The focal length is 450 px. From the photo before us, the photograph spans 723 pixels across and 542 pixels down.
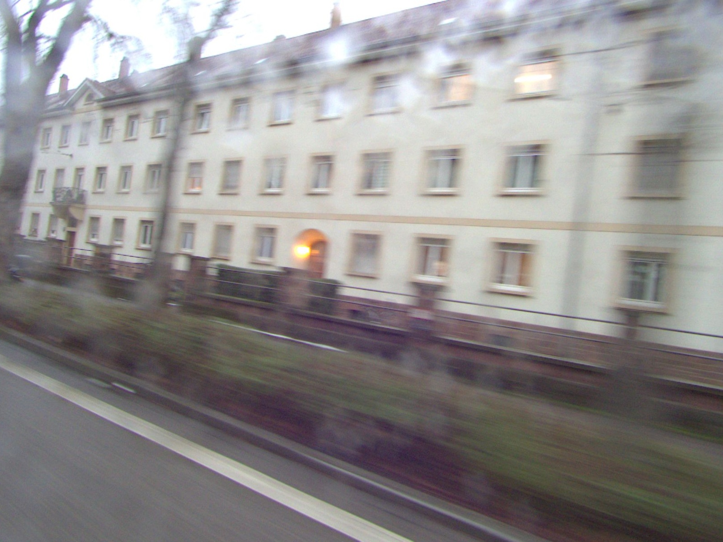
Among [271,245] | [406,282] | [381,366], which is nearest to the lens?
[381,366]

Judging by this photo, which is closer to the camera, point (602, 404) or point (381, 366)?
point (602, 404)

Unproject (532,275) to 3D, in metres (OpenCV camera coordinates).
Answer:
(5.23, 0.13, 13.54)

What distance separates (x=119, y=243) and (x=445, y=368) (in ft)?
79.2

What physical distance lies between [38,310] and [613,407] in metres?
9.68

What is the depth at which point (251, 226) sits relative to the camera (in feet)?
66.6

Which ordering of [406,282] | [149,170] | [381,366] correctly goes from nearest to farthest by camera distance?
[381,366]
[406,282]
[149,170]

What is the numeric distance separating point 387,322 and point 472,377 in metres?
7.95

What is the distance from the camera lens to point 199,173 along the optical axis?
22962 millimetres

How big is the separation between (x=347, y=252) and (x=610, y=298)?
29.9 ft

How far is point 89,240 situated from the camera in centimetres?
2799

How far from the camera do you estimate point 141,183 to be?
25.3m

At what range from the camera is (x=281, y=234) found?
1926cm

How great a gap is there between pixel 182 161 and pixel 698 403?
27.5 feet

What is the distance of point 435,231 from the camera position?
15.4m

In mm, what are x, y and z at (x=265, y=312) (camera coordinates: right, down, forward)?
(-2398, 988, 11091)

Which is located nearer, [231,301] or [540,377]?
[540,377]

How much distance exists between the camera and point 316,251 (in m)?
19.7

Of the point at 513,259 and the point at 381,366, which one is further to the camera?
the point at 513,259

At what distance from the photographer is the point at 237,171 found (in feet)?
70.3

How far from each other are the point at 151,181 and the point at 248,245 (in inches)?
360

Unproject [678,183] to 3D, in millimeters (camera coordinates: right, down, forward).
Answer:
(2482, -660, 3477)

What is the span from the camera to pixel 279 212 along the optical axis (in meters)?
19.4
